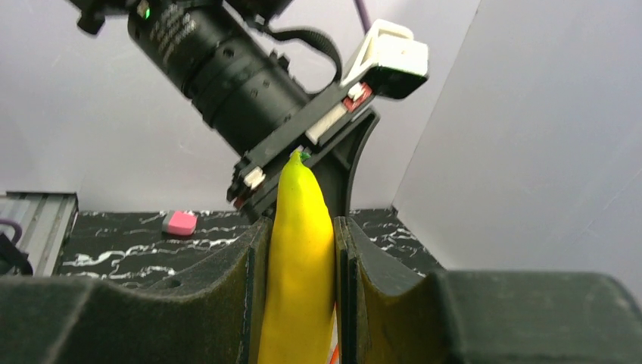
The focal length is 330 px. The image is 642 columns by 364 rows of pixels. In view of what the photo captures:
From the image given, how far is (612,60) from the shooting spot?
1.696 feet

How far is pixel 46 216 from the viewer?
0.54 metres

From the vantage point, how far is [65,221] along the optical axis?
54.2 centimetres

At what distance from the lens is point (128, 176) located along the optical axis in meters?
0.61

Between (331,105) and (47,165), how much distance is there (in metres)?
0.59

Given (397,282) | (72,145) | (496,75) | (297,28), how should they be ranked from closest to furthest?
(397,282)
(297,28)
(72,145)
(496,75)

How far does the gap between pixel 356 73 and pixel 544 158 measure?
1.822ft

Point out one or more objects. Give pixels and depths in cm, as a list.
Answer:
- banana (299, 189): 12.0 cm

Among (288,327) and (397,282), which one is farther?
(288,327)

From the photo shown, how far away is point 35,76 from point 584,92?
2.836 feet

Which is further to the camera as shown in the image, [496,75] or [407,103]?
[407,103]

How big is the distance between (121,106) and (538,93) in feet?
2.43

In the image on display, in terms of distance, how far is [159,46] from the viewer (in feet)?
0.60

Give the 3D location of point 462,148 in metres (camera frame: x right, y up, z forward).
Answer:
(0.321, 0.084, 0.742)

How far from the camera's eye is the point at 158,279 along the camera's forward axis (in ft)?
1.62

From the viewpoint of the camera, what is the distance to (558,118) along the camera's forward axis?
22.72 inches

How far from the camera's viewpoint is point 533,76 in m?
0.62

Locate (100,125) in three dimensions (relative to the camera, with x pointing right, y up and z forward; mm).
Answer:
(-370, 100, 545)
